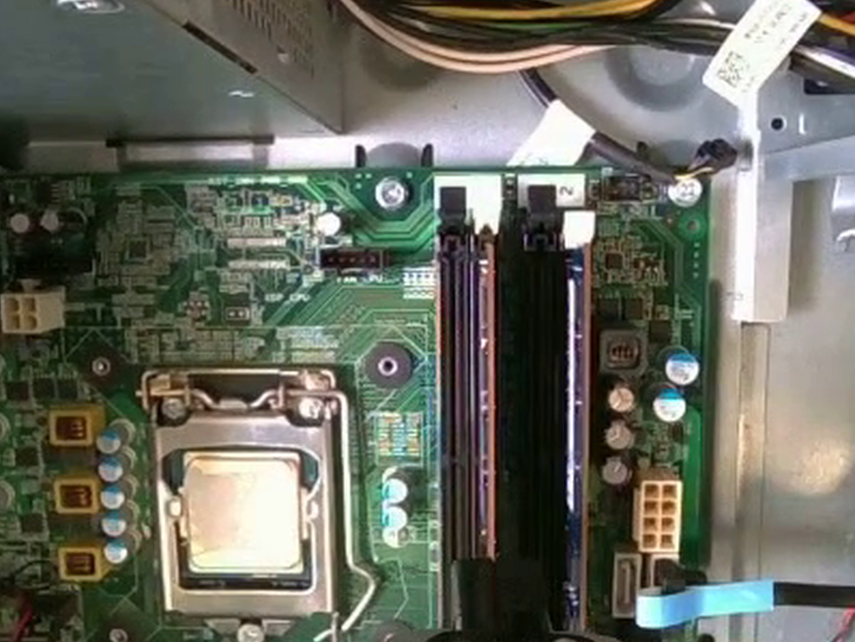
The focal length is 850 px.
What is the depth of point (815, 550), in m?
0.238
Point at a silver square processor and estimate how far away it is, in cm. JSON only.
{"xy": [243, 497], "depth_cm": 21.8}
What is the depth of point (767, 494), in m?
0.236
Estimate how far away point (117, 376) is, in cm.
22.1
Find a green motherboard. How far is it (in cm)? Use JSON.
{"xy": [67, 325], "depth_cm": 22.0}
